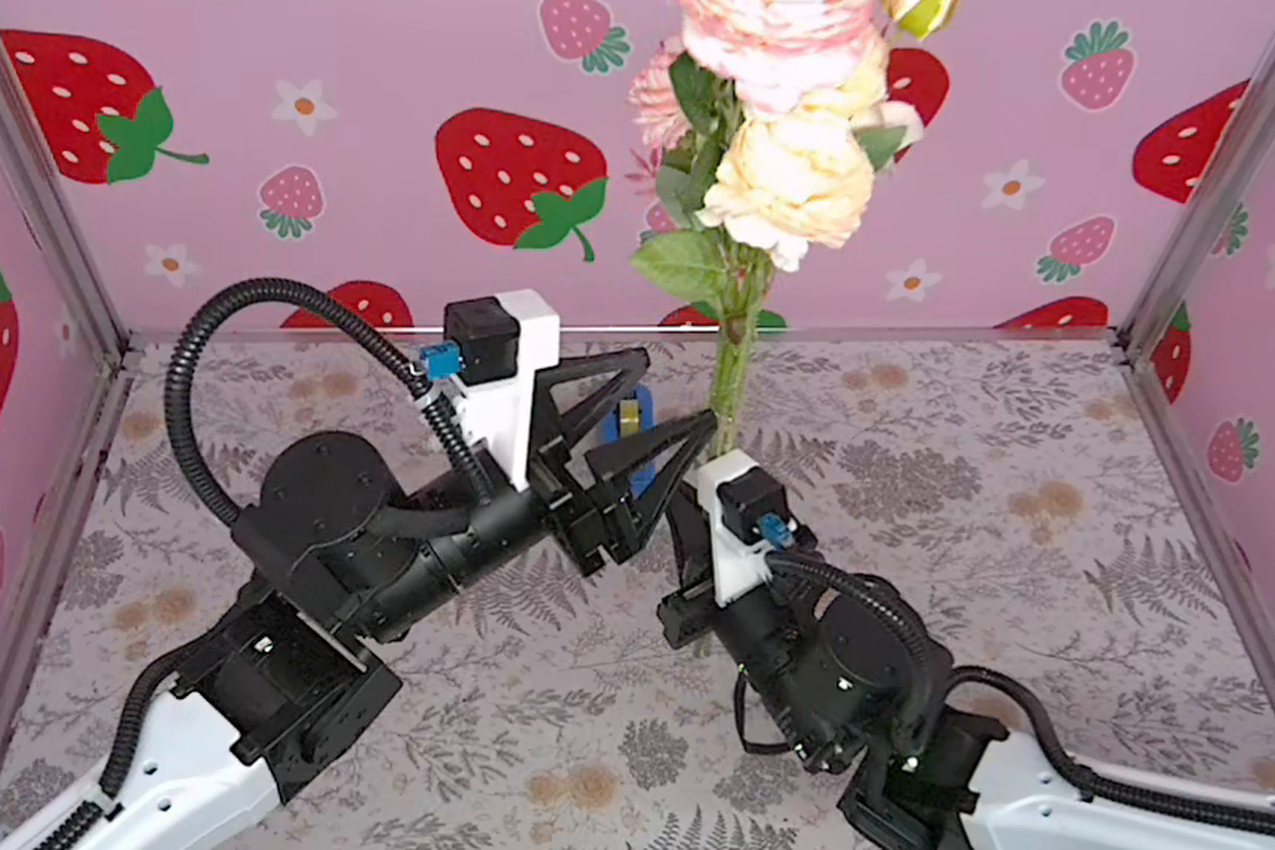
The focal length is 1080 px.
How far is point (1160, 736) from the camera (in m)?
0.93
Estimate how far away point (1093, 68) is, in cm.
102.1
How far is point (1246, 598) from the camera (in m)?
1.07
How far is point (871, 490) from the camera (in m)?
1.10
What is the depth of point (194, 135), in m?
1.07
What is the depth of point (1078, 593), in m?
1.02
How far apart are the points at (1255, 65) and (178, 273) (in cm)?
110.8
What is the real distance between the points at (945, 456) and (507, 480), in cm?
73.0
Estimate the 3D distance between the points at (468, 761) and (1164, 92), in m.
0.91
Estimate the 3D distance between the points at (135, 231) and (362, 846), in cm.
67.8
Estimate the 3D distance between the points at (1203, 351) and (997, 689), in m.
0.73
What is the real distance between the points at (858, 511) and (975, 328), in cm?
33.9
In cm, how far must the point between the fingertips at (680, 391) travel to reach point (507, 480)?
10.9
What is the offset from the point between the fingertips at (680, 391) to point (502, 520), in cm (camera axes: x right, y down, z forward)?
-9.2, 6.5, -4.1
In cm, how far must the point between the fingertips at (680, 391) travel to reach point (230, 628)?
25.7
